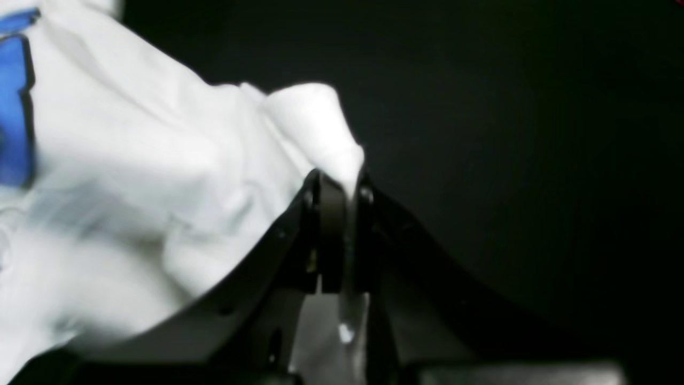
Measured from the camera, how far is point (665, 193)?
0.27 metres

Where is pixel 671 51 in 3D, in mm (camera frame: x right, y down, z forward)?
(369, -158, 319)

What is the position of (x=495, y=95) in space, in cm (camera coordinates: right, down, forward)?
(14.5, -9.2, 27.7)

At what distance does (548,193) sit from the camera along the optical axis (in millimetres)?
251

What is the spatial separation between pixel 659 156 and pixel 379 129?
274 mm

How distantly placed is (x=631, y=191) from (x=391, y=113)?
229 millimetres

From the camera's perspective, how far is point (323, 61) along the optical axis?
0.27 m

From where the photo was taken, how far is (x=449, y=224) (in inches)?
9.11

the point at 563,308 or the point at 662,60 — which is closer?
the point at 563,308

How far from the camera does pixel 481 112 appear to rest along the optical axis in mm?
269

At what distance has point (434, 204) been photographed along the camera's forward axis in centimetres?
23.5

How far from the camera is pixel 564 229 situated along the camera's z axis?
242 millimetres

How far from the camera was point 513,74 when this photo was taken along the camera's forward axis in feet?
0.95

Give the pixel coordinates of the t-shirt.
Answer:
[133,176]

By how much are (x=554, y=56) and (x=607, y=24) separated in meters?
0.10

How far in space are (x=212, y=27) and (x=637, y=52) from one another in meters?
0.45
